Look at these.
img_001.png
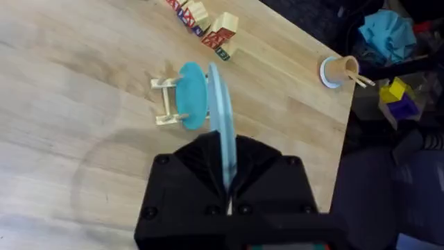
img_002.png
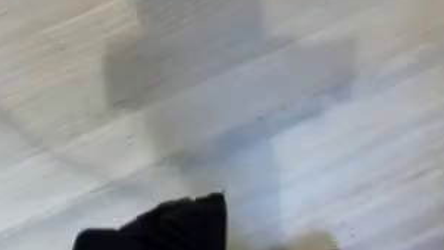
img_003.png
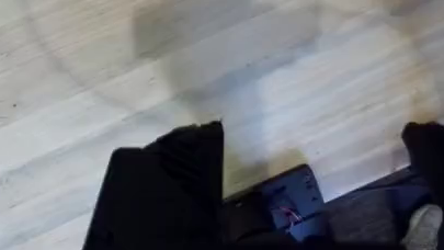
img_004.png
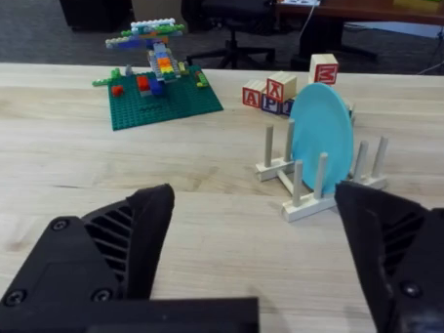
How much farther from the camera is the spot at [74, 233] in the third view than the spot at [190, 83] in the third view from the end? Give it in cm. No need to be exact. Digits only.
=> 7
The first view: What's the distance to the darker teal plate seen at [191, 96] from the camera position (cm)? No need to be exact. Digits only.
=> 43
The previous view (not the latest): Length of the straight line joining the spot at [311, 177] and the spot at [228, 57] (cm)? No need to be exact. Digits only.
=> 19
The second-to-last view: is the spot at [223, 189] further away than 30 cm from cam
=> yes
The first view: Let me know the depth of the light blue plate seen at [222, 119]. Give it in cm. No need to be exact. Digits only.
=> 17
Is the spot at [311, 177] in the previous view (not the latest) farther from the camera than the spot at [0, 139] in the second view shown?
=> yes
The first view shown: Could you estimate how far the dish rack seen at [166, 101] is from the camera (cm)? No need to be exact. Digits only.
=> 47
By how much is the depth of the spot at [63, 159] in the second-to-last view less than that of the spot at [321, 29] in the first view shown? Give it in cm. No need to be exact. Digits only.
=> 142
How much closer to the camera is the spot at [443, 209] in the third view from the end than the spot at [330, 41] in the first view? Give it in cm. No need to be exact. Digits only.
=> 141
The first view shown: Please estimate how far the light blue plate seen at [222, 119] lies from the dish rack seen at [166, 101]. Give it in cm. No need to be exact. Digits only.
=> 32
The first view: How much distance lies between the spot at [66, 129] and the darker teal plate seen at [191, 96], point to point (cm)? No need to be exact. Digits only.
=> 20
